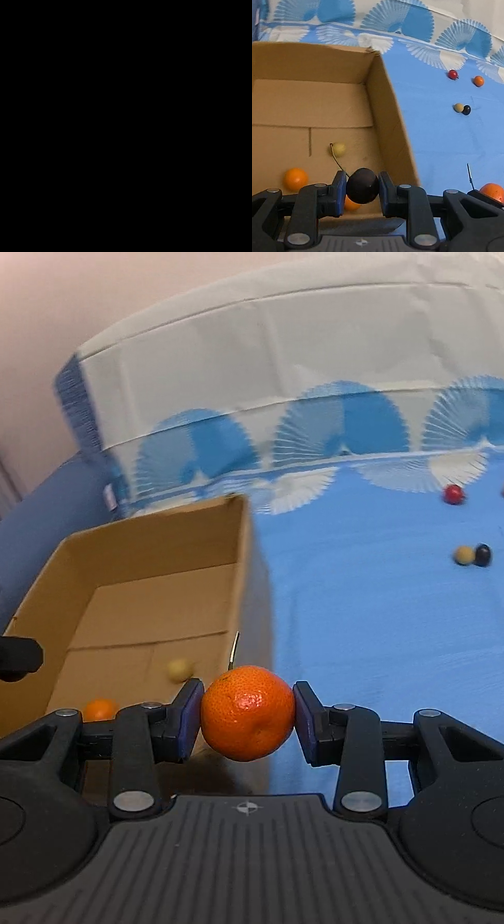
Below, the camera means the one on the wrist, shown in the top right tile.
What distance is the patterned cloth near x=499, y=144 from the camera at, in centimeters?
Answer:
56 centimeters.
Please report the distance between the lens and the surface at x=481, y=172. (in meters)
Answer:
0.48 meters.
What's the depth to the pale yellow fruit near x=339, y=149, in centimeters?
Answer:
38 centimeters.
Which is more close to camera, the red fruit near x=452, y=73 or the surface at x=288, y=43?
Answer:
The surface at x=288, y=43.
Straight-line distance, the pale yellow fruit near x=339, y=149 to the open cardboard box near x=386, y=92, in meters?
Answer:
0.14 meters.
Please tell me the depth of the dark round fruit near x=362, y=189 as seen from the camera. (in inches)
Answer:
5 inches.
